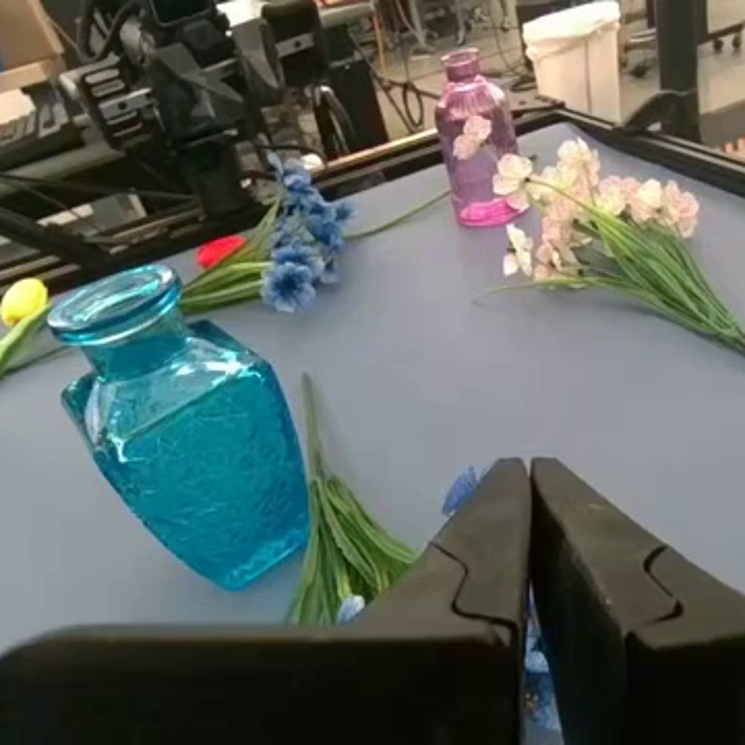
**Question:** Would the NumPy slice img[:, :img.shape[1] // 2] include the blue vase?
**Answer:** yes

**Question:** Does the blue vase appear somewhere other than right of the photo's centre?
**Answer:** yes

